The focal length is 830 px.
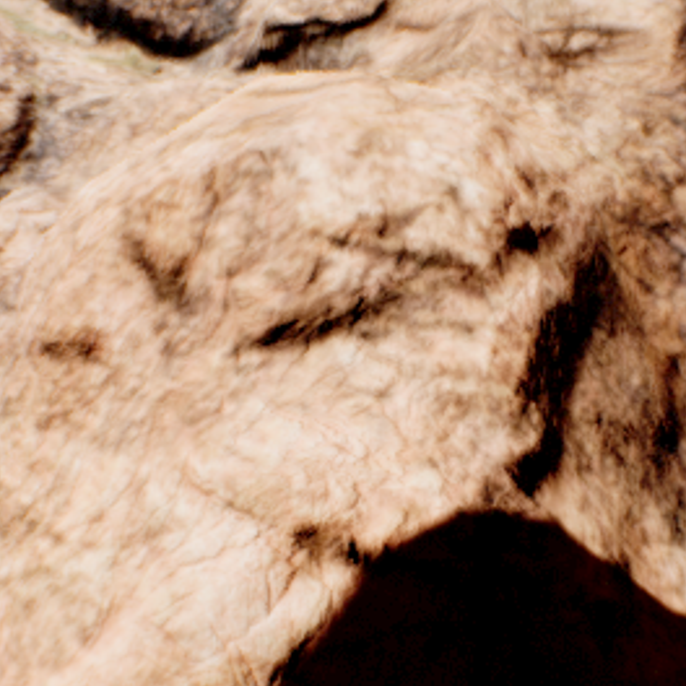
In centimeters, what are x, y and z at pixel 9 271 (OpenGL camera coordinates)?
(-166, 34, -446)

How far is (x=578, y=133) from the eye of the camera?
3681mm

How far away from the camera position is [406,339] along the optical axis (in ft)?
8.11

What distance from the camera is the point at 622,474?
105 inches

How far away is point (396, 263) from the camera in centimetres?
261

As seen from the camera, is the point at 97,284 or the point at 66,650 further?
the point at 97,284

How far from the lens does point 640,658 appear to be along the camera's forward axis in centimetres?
213

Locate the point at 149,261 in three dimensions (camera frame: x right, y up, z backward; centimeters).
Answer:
(-68, 28, -312)

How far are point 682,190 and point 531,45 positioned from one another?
1.08m

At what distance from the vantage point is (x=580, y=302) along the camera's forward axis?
9.57 ft

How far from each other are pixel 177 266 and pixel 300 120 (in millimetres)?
656

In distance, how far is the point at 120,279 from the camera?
3.18m

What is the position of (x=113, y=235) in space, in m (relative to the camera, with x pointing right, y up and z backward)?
(-0.84, 0.39, -3.25)

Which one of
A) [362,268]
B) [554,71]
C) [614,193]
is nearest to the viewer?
[362,268]

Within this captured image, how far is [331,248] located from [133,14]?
4445 mm

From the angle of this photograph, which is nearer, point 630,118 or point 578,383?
point 578,383

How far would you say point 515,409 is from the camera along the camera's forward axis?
2.40m

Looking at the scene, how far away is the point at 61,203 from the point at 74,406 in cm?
210

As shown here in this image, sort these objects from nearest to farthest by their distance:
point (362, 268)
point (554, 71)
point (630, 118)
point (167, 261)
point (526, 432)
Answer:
point (526, 432)
point (362, 268)
point (167, 261)
point (630, 118)
point (554, 71)

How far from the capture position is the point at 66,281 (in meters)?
3.38

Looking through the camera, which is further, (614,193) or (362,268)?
(614,193)

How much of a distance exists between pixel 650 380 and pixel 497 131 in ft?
3.54

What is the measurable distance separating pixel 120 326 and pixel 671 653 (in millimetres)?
2167
